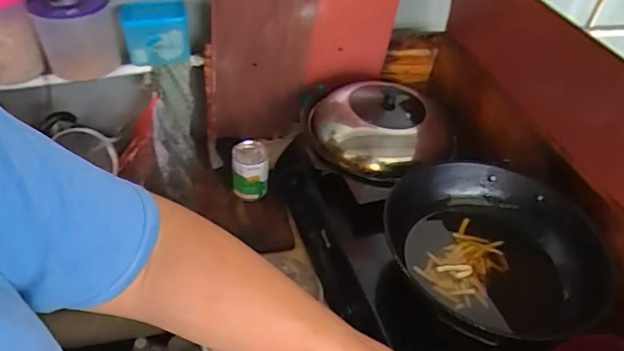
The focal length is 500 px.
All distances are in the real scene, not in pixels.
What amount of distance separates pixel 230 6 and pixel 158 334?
897 mm

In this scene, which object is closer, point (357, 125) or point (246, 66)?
point (357, 125)

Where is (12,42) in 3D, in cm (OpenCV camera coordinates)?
(-58.5, -26.0, 98.3)

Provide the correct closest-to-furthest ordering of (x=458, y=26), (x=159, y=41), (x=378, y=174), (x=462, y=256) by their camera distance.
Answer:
(x=462, y=256)
(x=378, y=174)
(x=159, y=41)
(x=458, y=26)

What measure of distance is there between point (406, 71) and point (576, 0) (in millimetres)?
484

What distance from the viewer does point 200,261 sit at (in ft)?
1.29

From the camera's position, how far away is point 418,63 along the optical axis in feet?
3.92

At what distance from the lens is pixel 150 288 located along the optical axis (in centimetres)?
39.6

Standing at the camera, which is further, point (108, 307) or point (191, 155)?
point (191, 155)

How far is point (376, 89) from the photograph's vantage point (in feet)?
3.31

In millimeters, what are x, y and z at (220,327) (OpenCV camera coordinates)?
(-74, 123, 408)

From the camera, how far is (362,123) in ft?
3.35

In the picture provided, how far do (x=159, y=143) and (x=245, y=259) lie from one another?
80.6cm

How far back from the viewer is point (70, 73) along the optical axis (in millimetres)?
1029

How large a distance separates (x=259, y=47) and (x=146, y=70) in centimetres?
24.7

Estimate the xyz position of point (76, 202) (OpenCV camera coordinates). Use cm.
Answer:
(-15.3, 1.8, 32.8)

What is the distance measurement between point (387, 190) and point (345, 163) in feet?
0.34

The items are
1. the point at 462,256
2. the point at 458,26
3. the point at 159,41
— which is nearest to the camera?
the point at 462,256

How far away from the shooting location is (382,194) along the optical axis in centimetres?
89.9

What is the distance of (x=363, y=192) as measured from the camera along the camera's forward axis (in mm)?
914

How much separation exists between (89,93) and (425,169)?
77.7 centimetres

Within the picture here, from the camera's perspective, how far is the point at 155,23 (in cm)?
101.8

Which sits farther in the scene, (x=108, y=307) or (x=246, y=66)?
(x=246, y=66)
